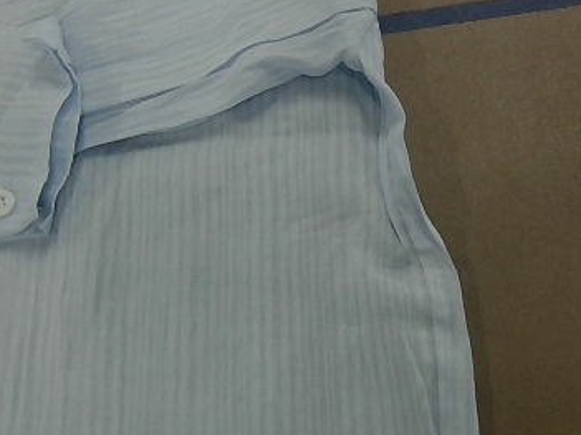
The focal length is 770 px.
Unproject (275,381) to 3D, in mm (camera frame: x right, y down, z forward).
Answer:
(-6, 62, 286)

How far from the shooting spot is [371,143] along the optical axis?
318mm

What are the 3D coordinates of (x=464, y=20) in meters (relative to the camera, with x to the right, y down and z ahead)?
(0.077, -0.087, 0.339)

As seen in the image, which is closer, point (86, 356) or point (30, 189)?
point (86, 356)

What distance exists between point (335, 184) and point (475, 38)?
0.09m

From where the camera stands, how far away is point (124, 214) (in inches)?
12.79

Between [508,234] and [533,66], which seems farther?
[533,66]

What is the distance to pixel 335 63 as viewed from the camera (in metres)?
0.33

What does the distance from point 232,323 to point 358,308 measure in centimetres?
5.0

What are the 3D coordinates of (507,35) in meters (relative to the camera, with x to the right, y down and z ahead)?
(0.094, -0.079, 0.331)

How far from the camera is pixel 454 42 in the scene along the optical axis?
335mm

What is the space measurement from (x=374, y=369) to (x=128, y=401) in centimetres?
9.5

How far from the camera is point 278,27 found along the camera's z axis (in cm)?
34.4

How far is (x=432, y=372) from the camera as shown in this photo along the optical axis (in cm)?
27.5

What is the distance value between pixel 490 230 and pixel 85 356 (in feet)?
0.55

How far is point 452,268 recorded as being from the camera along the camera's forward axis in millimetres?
289

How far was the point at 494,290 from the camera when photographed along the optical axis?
286 mm

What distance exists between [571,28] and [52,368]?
0.26m

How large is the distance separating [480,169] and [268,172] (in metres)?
0.09

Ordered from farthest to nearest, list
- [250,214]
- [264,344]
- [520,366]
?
[250,214]
[264,344]
[520,366]

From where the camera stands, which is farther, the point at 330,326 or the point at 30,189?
the point at 30,189

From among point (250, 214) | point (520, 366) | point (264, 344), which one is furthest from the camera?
point (250, 214)

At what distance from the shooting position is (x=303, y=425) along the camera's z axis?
0.28 meters
